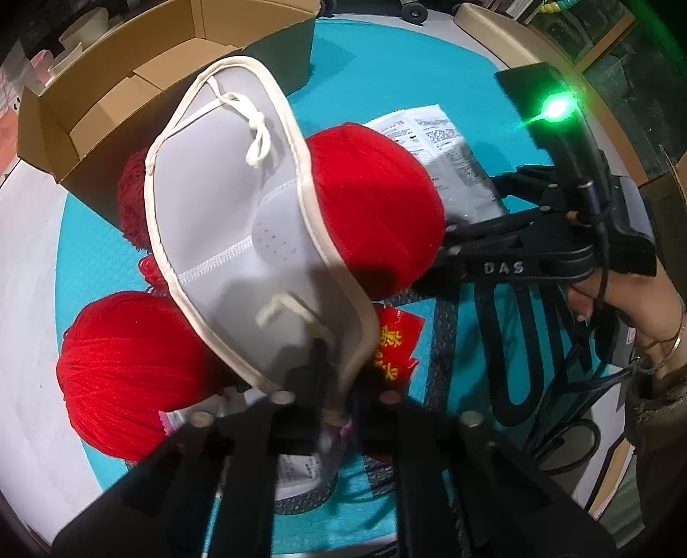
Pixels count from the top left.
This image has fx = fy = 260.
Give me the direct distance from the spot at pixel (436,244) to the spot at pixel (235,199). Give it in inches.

approx. 3.9 in

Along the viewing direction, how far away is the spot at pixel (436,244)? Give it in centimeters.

approx. 12.0 cm

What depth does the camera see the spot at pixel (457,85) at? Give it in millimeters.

approx. 267 mm

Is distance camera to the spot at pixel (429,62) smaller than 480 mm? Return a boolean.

true

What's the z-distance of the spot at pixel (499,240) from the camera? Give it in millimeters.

approx. 113 mm

